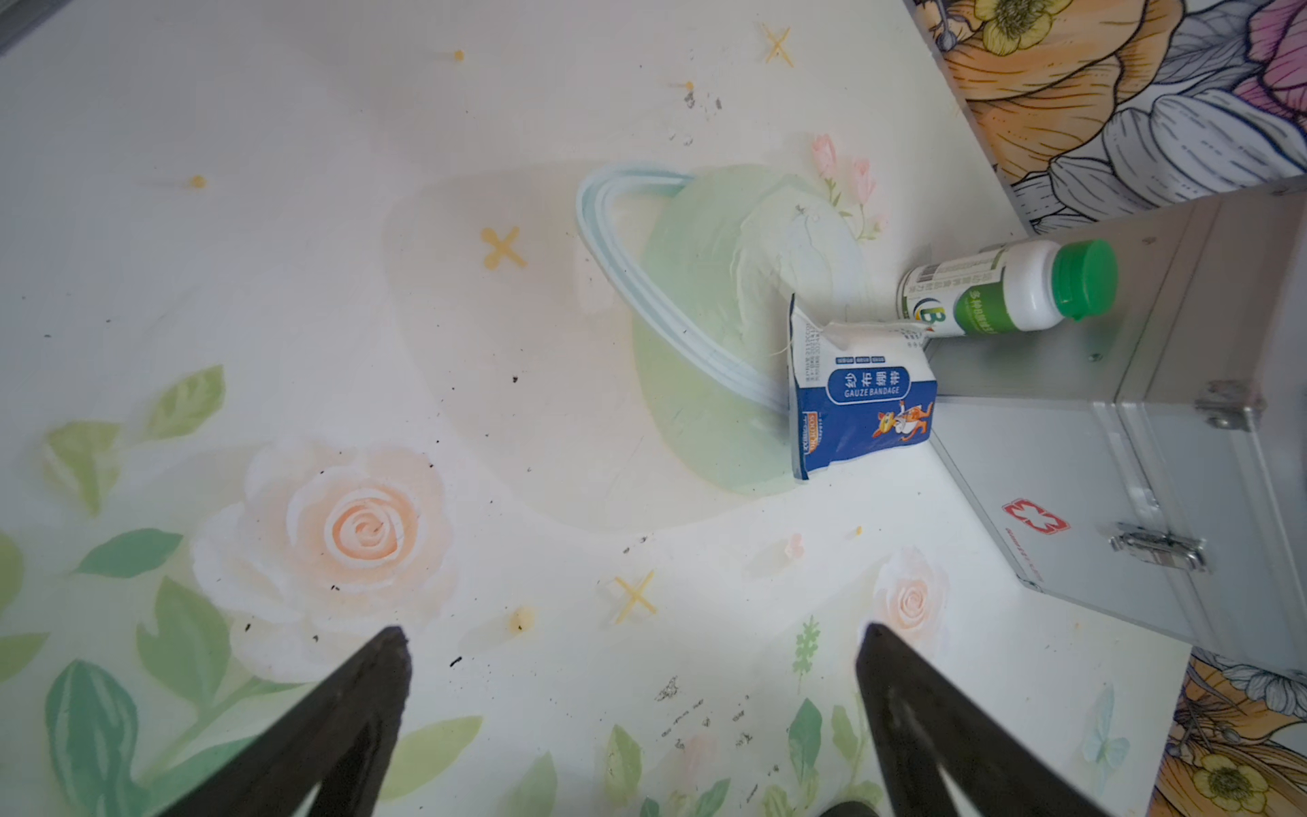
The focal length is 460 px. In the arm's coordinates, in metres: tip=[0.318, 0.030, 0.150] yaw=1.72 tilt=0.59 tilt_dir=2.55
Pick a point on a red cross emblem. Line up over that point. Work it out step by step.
Red cross emblem: at (1023, 508)
Going straight down, the gripper lands at: (518, 490)
Gap right in the picture ≈ 0.370 m
Gap up in the picture ≈ -0.041 m
Picture right, in the arm's axes = (cos(yaw), sin(yaw)) = (cos(1.72), sin(1.72)) = (-0.149, 0.989)
Picture up, in the arm's axes = (-sin(yaw), cos(yaw)) = (-0.989, -0.149)
Move = gap right * picture right + gap up * picture up = 0.370 * (-0.149, 0.989) + (-0.041) * (-0.989, -0.149) = (-0.015, 0.372) m
New position = tip + move = (0.318, 0.030) + (-0.015, 0.372) = (0.303, 0.402) m
Distance to move = sqrt((-0.015)^2 + 0.372^2) = 0.372 m
Lined up to begin with (within 0.02 m)? 0.372 >= 0.02, so no
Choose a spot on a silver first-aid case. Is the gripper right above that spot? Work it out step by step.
Silver first-aid case: at (1123, 444)
Going straight down, the gripper lands at: (518, 490)
Gap right in the picture ≈ 0.309 m
Gap up in the picture ≈ 0.018 m
Picture right, in the arm's axes = (cos(yaw), sin(yaw)) = (cos(1.72), sin(1.72)) = (-0.149, 0.989)
Picture up, in the arm's axes = (-sin(yaw), cos(yaw)) = (-0.989, -0.149)
Move = gap right * picture right + gap up * picture up = 0.309 * (-0.149, 0.989) + 0.018 * (-0.989, -0.149) = (-0.064, 0.303) m
New position = tip + move = (0.318, 0.030) + (-0.064, 0.303) = (0.254, 0.333) m
Distance to move = sqrt((-0.064)^2 + 0.303^2) = 0.310 m
Lined up (within 0.02 m)? 0.310 >= 0.02, so no
